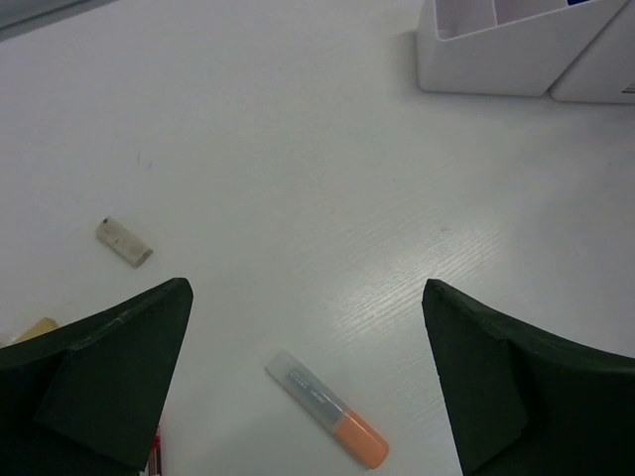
1. Give me the depth of the orange marker located at (x=327, y=409). Measure in mm.
313
2. Give me the depth of the table located at (x=298, y=149). Measure in mm.
400
3. Give me the depth of the surface at (x=123, y=406). Measure in mm.
100
4. Give me the depth of the surface at (x=467, y=302). Measure in mm.
113
5. Give me the depth of the surface at (x=89, y=268). Measure in mm.
355
6. Give me the depth of the surface at (x=42, y=355). Measure in mm.
75
7. What depth would a depth sensor at the camera report for the surface at (x=84, y=151)? Measure in mm.
395
8. Give the 3D distance separating the surface at (x=467, y=302) and the orange marker located at (x=327, y=409). Measure in mm.
235
